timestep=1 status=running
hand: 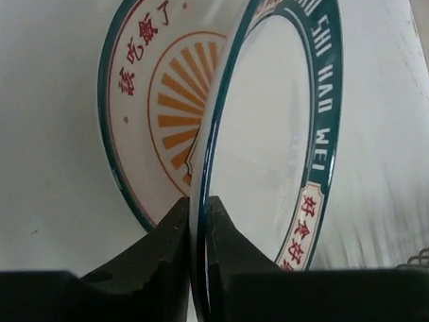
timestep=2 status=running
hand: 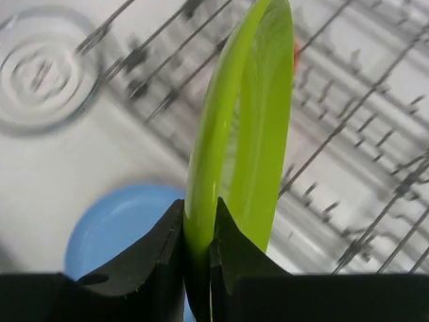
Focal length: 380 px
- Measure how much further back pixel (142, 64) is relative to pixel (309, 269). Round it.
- 3 inches
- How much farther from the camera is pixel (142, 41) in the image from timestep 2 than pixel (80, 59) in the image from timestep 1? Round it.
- 15 inches
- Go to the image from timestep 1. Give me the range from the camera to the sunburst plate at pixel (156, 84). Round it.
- 8 inches
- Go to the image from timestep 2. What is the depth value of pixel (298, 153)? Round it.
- 20 inches
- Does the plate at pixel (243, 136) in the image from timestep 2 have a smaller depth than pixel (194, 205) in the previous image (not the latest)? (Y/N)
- N
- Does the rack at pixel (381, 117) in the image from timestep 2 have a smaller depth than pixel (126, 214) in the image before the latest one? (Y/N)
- N
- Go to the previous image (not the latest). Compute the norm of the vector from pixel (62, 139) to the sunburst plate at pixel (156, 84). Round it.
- 2 inches
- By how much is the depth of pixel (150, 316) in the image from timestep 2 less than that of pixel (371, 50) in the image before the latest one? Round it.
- 15 inches
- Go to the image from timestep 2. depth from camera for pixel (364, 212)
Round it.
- 19 inches
